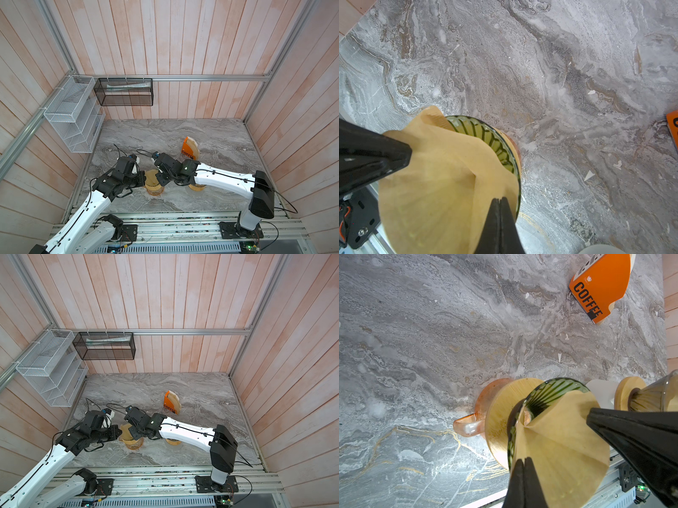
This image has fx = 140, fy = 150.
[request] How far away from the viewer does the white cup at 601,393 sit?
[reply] About 28.8 centimeters.
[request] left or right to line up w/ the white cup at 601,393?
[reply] Should be right.
